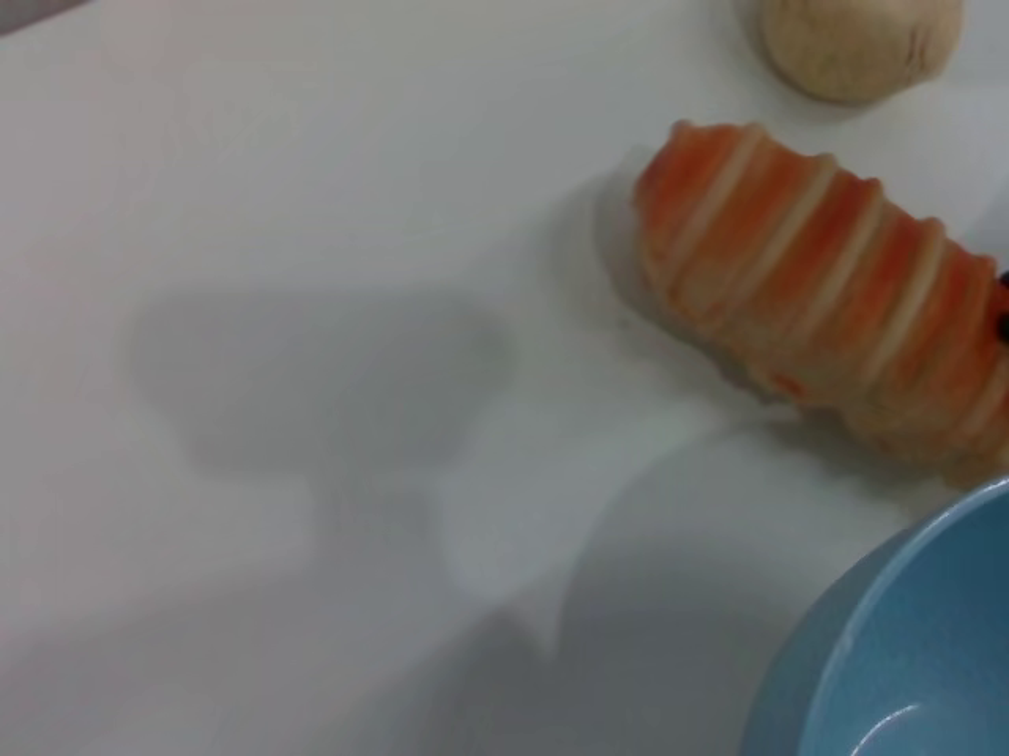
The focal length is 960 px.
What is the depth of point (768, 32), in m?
0.314
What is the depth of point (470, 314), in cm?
28.3
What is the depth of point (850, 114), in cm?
32.5
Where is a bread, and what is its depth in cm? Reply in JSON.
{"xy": [820, 301], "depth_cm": 23.8}
